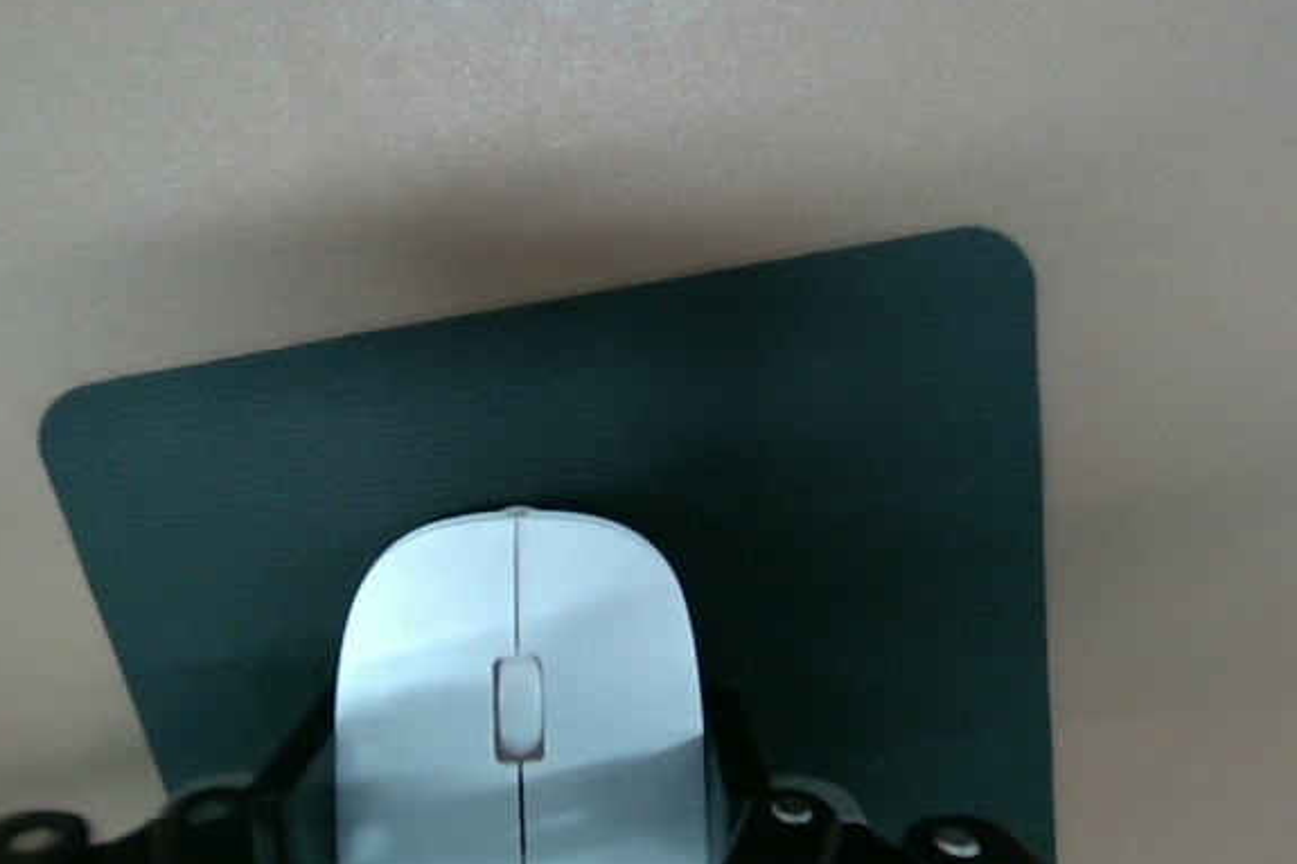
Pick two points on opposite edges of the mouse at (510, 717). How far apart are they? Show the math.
Actual size ≈ 5.7 cm
Endpoints: (334, 717), (702, 717)
Apparent size = 702 - 334 = 368 px
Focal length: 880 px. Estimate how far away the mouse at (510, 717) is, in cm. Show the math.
Distance from the camera = focal length * actual size / apparent size = 880 * 5.7 / 368 = 13.6 cm
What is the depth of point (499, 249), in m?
0.14
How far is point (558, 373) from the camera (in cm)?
14.0
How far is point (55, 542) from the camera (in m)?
0.15
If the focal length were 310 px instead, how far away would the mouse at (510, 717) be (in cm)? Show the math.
Distance from the camera = focal length * actual size / apparent size = 310 * 5.7 / 368 = 4.8 cm
